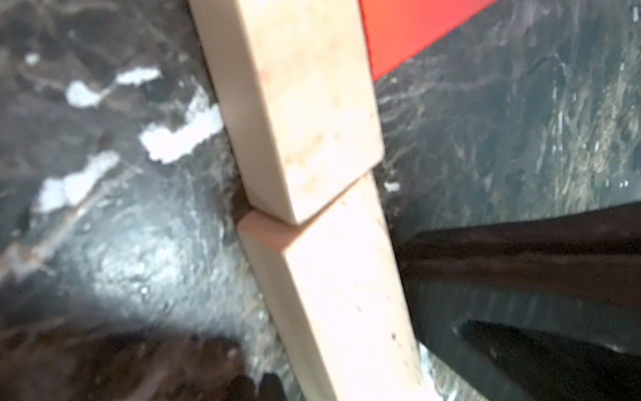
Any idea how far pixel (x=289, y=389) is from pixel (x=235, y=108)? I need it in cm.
About 6 cm

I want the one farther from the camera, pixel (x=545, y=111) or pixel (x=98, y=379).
Pixel (x=545, y=111)

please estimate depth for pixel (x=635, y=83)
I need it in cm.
About 25 cm

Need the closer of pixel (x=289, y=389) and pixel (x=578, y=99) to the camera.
Pixel (x=289, y=389)

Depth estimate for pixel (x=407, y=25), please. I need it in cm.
About 9 cm

